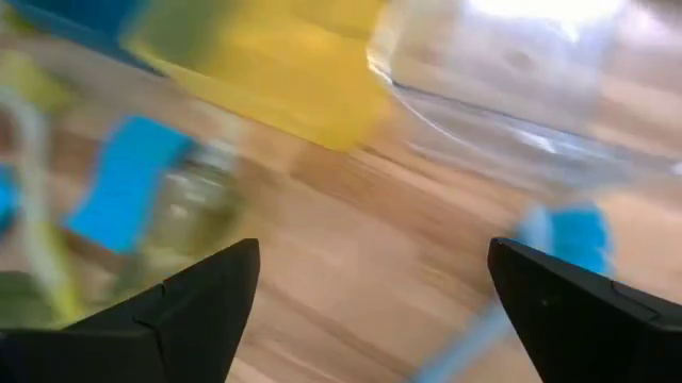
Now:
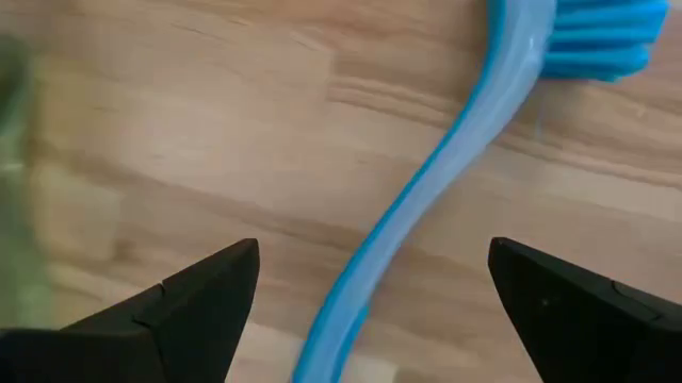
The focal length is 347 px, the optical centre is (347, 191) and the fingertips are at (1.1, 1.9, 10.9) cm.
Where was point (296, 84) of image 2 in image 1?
[394, 260]
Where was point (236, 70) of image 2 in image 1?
[360, 243]
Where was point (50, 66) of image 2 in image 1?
[253, 213]
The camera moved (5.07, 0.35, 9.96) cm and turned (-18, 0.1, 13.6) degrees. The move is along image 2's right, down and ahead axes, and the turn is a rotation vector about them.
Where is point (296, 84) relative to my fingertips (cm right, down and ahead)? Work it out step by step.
Same point in image 1: (394, 260)
Lens distortion: small
With the camera's turn undone = (394, 260) rotated by (18, -0.1, -13.6) degrees = (395, 138)
Parallax in x = 395 - 296 = 99 px
Pixels from centre = 395 - 347 = 48 px
Depth = (focal length * move right - pixels from centre * move ahead) / parallax = (347 * 5.07 - 48 * 9.96) / 99 = (1759.29 - 478.08) / 99 = 1281.21 / 99 = 12.9 cm
Right of the camera = (x - centre x) * depth / focal length = (296 - 347) * 12.9 / 347 = -1.9 cm
Down from the camera = (y - centre y) * depth / focal length = (84 - 191) * 12.9 / 347 = -4.0 cm
Offset = (right, down, depth) - fingertips = (-1.9, -4.0, 12.9) - (1.1, 1.9, 10.9) = (-3.0, -5.9, 2.0) cm
Would the fingertips close on that exact spot? no
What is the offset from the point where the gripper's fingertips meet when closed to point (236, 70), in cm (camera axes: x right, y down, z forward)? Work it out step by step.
Same point in image 1: (360, 243)
Lens distortion: small
With the camera's turn undone = (360, 243) rotated by (18, -0.1, -13.6) degrees = (358, 130)
Parallax in x = 358 - 236 = 122 px
Pixels from centre = 358 - 347 = 11 px
Depth = (focal length * move right - pixels from centre * move ahead) / parallax = (347 * 5.07 - 11 * 9.96) / 122 = (1759.29 - 109.56) / 122 = 1649.73 / 122 = 13.5 cm
Right of the camera = (x - centre x) * depth / focal length = (236 - 347) * 13.5 / 347 = -4.3 cm
Down from the camera = (y - centre y) * depth / focal length = (70 - 191) * 13.5 / 347 = -4.7 cm
Offset = (right, down, depth) - fingertips = (-4.3, -4.7, 13.5) - (1.1, 1.9, 10.9) = (-5.4, -6.6, 2.6) cm
Would the fingertips close on that exact spot? no
